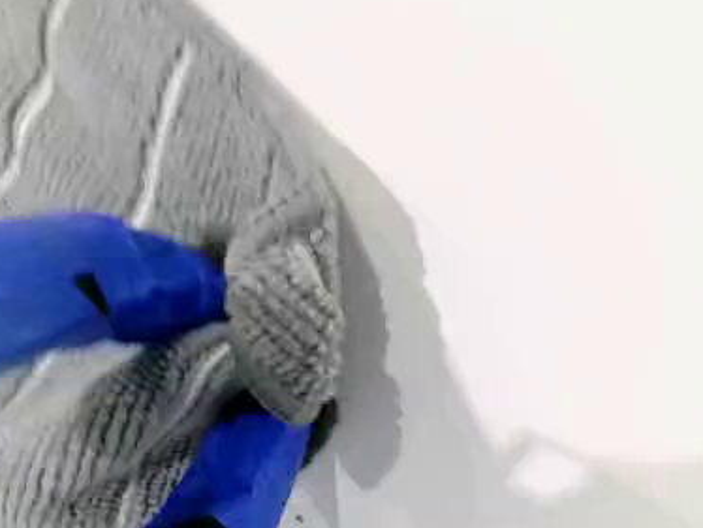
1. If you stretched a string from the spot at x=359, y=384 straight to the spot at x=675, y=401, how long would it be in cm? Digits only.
5.1
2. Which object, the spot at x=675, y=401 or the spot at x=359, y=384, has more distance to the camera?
spot at x=359, y=384
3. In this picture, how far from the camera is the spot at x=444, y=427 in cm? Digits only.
13.8
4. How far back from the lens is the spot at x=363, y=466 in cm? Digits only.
14.7
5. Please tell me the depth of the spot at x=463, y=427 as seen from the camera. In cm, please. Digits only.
13.6
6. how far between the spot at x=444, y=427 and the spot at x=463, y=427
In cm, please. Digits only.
0.3
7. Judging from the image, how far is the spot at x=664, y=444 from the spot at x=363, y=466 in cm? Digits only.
5.1
